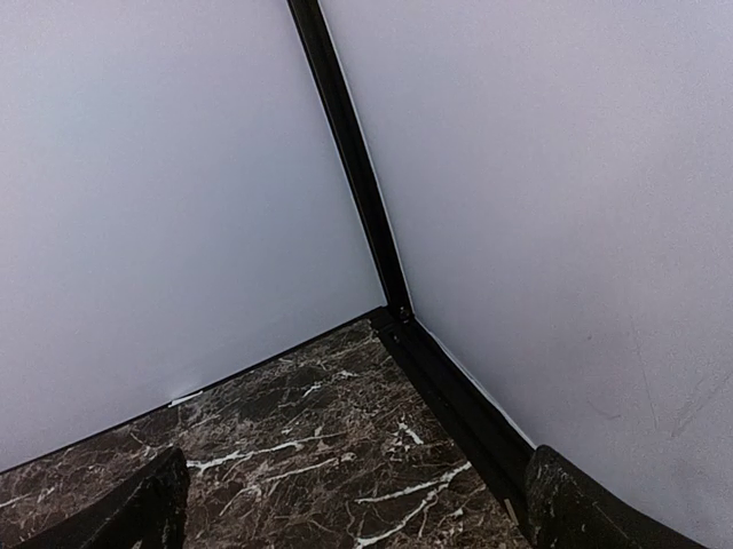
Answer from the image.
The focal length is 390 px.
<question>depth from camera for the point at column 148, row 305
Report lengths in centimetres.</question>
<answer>50.8cm.</answer>
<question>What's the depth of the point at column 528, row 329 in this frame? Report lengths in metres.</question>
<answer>0.297m.</answer>
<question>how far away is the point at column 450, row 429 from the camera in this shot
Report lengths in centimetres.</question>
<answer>38.1cm.</answer>
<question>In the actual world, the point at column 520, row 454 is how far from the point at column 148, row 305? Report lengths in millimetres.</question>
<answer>506mm.</answer>
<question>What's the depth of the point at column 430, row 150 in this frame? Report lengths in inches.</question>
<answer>13.2in.</answer>
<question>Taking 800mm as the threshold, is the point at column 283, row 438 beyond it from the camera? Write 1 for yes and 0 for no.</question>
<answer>0</answer>
